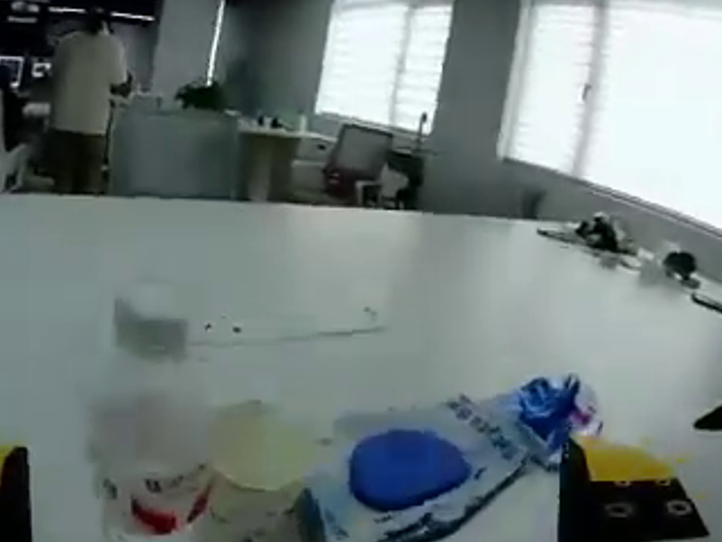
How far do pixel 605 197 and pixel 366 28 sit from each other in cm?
280.1

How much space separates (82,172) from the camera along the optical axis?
234.8cm

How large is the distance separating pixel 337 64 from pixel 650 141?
3.220 metres

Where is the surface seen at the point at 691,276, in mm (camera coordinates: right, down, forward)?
(1213, 42, 1429)

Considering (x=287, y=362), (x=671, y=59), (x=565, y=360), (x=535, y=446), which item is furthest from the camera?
(x=671, y=59)

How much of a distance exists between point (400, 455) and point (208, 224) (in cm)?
63.1

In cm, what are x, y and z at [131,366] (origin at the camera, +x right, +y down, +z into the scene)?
(-8.5, 3.8, 16.3)

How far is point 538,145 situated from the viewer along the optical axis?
9.067 ft

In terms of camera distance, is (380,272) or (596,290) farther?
(596,290)

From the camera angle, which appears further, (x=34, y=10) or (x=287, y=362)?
(x=34, y=10)

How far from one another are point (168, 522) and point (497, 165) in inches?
119.65

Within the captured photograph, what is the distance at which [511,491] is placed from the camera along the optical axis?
35.3cm

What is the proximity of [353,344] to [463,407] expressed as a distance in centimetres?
16.3

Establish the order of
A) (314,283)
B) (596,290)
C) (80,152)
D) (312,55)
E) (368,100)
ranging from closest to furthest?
(314,283) → (596,290) → (80,152) → (368,100) → (312,55)

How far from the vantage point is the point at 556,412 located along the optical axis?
442 mm

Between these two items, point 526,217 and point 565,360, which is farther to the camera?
point 526,217

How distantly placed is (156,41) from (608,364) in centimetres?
581.5

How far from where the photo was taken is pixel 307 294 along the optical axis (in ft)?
2.147

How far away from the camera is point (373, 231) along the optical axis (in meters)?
1.063

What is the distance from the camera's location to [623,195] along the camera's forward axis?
7.499ft

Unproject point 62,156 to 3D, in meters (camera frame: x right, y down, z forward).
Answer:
(-1.690, -0.640, 2.270)

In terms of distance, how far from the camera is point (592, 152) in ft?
8.074

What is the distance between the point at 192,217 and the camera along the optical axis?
2.883ft
